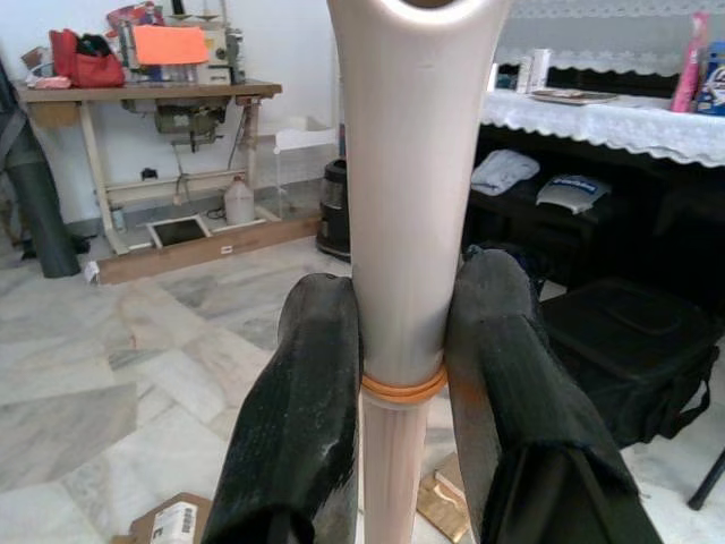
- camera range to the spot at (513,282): 9 cm.
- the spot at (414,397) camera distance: 10 cm.
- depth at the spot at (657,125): 117 cm.
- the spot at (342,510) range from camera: 6 cm.
